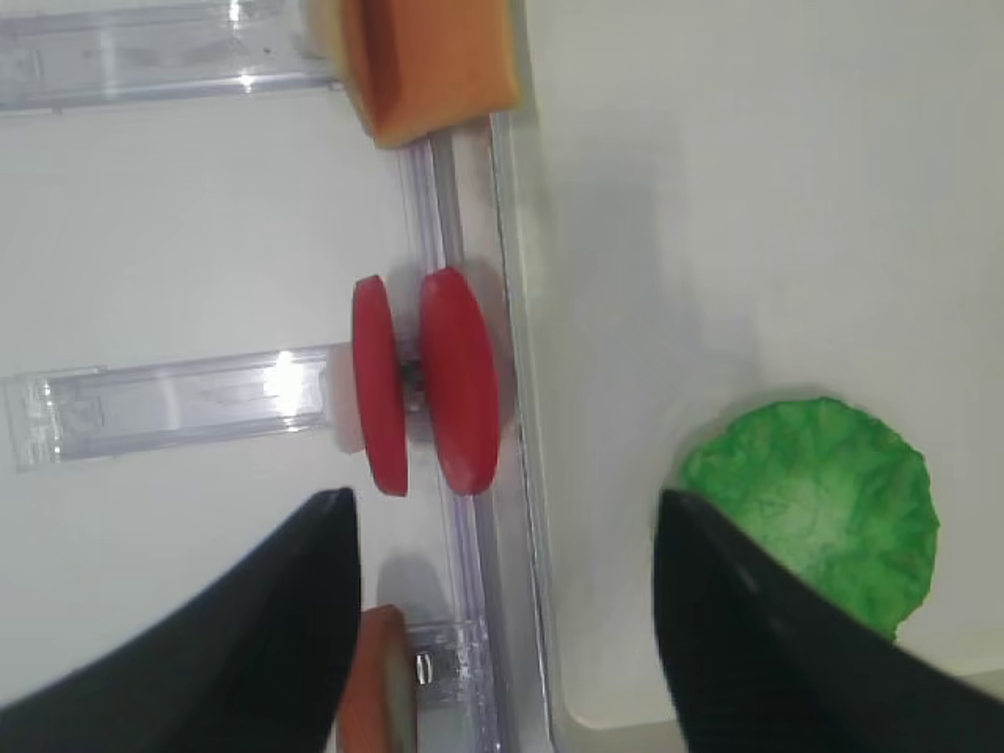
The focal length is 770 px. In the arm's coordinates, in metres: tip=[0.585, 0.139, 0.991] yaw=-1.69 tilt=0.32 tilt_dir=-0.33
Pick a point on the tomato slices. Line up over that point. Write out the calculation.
Tomato slices: pixel (432, 385)
Where the gripper would land: (476, 407)
Gap right in the picture ≈ -0.015 m
Gap up in the picture ≈ 0.002 m
Picture right, in the arm's axes = (cos(yaw), sin(yaw)) = (cos(-1.69), sin(-1.69)) = (-0.119, -0.993)
Picture up, in the arm's axes = (-sin(yaw), cos(yaw)) = (0.993, -0.119)
Move = gap right × picture right + gap up × picture up = -0.015 × (-0.119, -0.993) + 0.002 × (0.993, -0.119) = (0.004, 0.015) m
Goal = tip + move = (0.585, 0.139) + (0.004, 0.015) = (0.589, 0.154) m
Length of the move = √(0.004² + 0.015²) = 0.016 m
Already lined up (within 0.02 m)? 0.016 < 0.02, so yes
